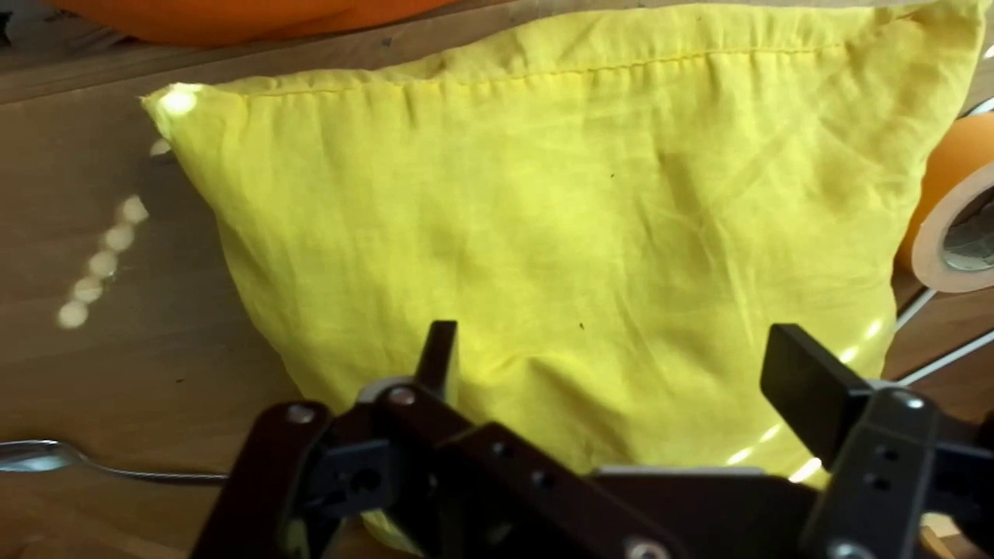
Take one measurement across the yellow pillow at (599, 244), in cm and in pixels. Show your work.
Physical span ≈ 37.4 cm
Edge pixels: (225, 251), (899, 239)
Span in pixels = sqrt((899 - 225)^2 + (251 - 239)^2) = 674 px
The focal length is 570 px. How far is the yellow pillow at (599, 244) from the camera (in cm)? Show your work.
Depth = focal length * physical span / span in pixels = 570 * 37.4 / 674 = 31.6 cm
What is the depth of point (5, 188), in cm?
35.8
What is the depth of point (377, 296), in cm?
29.3
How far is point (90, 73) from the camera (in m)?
0.33
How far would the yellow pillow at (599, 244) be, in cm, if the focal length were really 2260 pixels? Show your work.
Depth = focal length * physical span / span in pixels = 2260 * 37.4 / 674 = 125.4 cm
